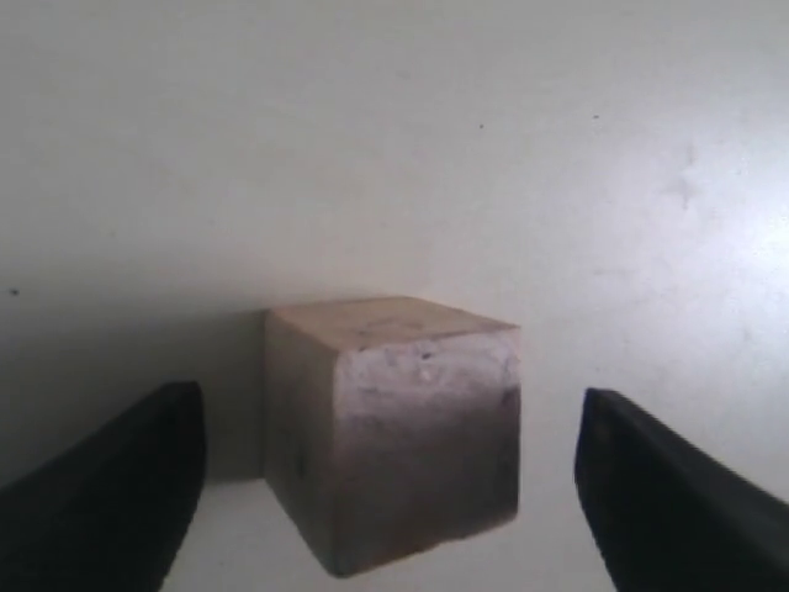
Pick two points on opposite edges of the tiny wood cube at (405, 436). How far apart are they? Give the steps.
Actual span ≈ 5.3 cm
Edges: (266, 436), (519, 436)
Apparent span = 519 − 266 = 253 px
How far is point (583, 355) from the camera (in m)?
0.18
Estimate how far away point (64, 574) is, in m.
0.07
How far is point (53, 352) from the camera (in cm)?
11.6
